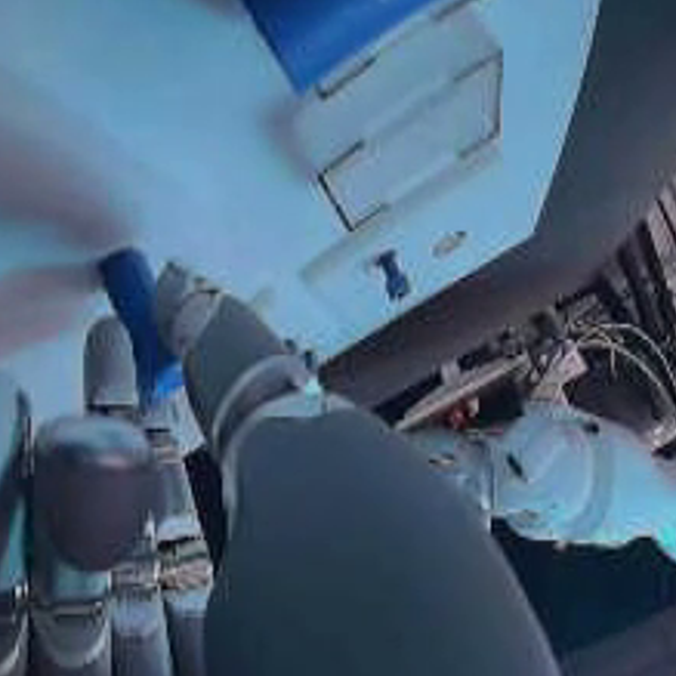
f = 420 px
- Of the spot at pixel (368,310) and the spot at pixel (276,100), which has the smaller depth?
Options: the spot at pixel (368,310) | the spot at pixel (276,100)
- the spot at pixel (276,100)
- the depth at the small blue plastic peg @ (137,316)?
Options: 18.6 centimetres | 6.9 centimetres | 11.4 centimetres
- 11.4 centimetres
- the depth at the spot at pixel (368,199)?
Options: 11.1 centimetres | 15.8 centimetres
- 15.8 centimetres
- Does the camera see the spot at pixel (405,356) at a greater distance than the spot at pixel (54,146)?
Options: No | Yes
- Yes
